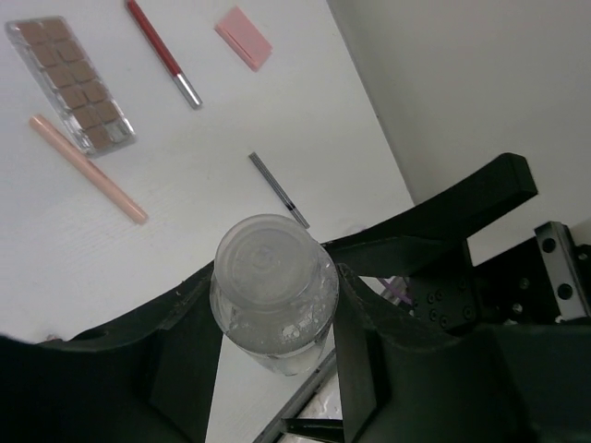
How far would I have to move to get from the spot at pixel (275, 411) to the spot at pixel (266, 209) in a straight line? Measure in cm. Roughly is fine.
25

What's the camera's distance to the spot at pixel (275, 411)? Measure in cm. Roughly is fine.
43

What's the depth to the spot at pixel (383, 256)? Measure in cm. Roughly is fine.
19

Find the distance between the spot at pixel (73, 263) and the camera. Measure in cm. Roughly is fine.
32

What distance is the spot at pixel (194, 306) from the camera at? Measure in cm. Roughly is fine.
10

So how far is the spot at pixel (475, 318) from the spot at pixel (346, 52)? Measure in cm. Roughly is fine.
59

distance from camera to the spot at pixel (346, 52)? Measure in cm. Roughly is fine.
64

